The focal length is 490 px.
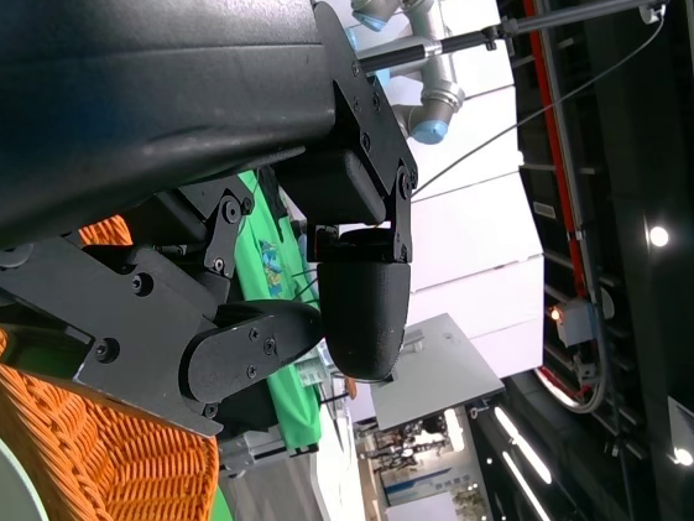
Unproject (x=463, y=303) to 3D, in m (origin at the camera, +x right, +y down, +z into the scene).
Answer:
(0.525, 0.196, 2.189)

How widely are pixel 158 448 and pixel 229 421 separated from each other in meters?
0.52

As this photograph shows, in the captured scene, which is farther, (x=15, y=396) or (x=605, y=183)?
(x=605, y=183)

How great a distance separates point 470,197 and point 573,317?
260.8cm

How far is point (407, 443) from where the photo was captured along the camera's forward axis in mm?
4239

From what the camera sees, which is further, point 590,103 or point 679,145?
point 590,103

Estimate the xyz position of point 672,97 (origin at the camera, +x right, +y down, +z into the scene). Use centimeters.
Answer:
(191.0, -95.9, 281.7)

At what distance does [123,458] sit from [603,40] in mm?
3422

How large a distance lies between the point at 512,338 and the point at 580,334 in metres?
2.25

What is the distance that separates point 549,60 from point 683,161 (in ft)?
3.90

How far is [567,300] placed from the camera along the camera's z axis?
429.4 centimetres

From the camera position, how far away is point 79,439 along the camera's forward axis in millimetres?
358

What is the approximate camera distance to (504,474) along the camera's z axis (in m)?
4.39

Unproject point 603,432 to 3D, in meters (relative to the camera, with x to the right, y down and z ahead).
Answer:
(2.431, 1.632, 4.542)

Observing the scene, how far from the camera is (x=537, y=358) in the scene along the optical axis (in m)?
2.35

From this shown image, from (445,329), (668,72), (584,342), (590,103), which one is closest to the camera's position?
(445,329)

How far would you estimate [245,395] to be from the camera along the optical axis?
898mm

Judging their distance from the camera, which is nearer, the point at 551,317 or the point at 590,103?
the point at 590,103

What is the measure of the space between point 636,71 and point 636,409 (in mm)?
2688

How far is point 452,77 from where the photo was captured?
1.62 metres

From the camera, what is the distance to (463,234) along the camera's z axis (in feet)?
6.86

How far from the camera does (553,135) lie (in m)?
3.73

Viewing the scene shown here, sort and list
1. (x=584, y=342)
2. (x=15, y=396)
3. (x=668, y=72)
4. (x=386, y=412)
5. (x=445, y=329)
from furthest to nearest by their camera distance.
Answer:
(x=584, y=342)
(x=668, y=72)
(x=445, y=329)
(x=386, y=412)
(x=15, y=396)
